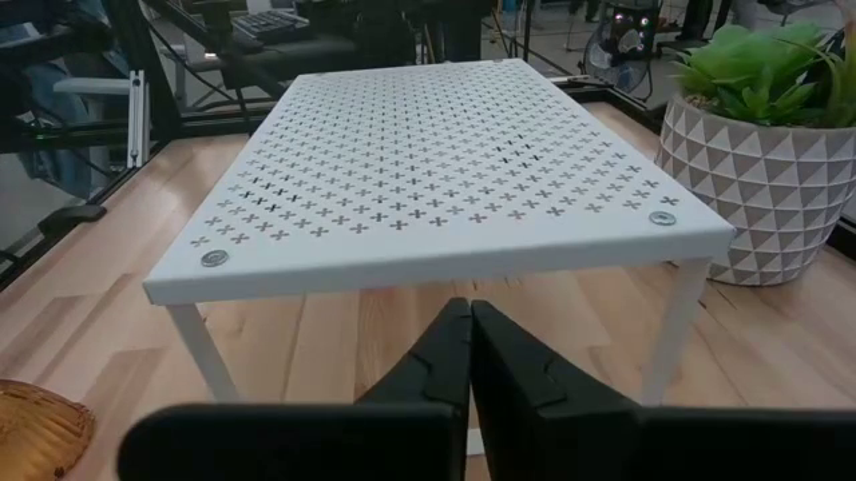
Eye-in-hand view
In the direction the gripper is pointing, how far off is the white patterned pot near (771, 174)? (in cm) 18.7
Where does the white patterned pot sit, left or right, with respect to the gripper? right
